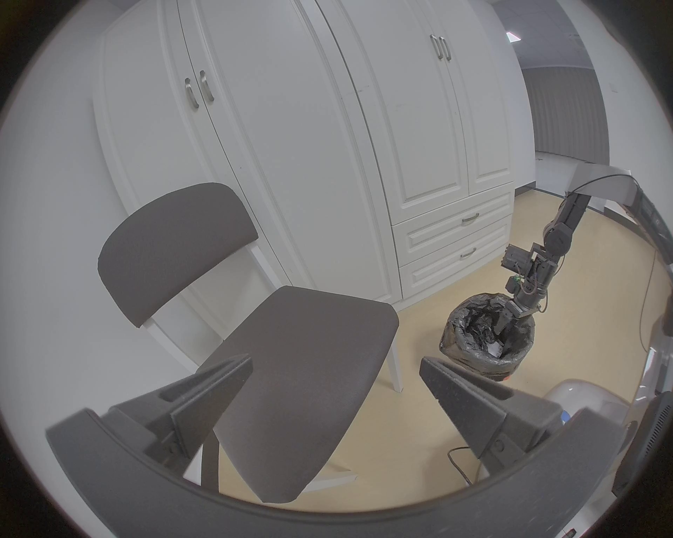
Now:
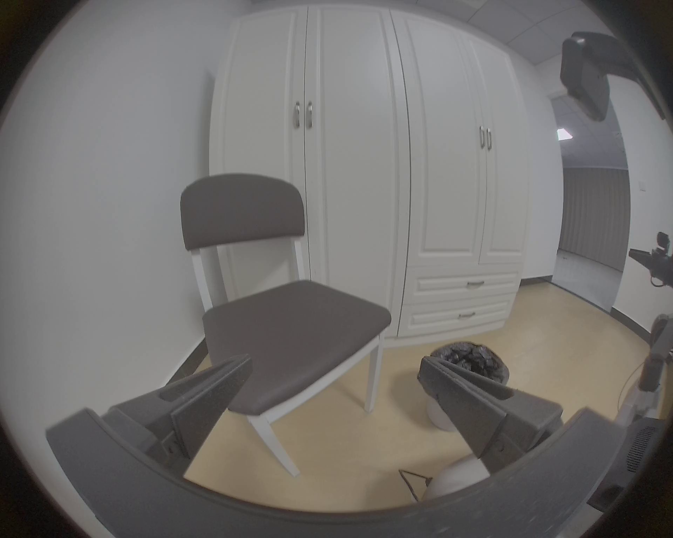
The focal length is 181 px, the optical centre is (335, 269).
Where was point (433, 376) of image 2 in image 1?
on the gripper
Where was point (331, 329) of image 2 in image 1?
[330, 367]
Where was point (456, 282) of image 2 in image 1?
[450, 223]
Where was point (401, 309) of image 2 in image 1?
[399, 271]
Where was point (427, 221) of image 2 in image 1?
[401, 164]
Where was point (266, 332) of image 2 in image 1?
[259, 394]
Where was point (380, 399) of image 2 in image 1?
[406, 372]
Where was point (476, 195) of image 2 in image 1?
[449, 118]
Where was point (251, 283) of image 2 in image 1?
[228, 308]
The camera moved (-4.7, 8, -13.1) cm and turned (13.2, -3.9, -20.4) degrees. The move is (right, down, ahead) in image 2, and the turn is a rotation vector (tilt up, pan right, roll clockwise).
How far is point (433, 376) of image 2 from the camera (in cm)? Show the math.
Match in image 1: it moves with the camera, so can't triangulate
Depth by eye ~ 7.5 cm
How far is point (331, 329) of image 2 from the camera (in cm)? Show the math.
Match in image 1: (330, 367)
Lens distortion: too large to triangulate
Depth by eye ~ 36.0 cm
